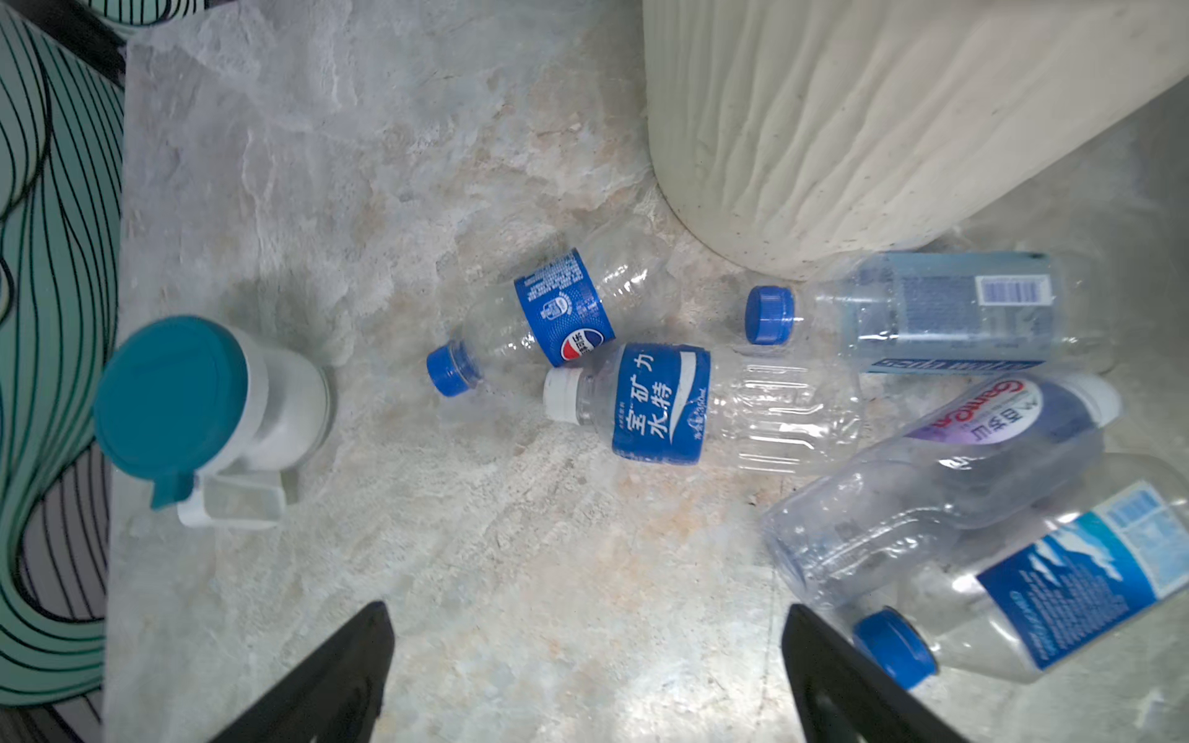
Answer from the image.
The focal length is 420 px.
1. Could you tell me how long the pale purple label seen at (997, 413) is in the real world?
~5.5 centimeters.
2. With the gripper opened to 2 centimeters, will the blue label seen at (662, 395) fit between the fingers? Yes or no?
No.
3. Estimate the distance that separates the blue-capped bottle seen at (604, 292) and the pale purple label seen at (997, 413).
~20.3 centimeters.
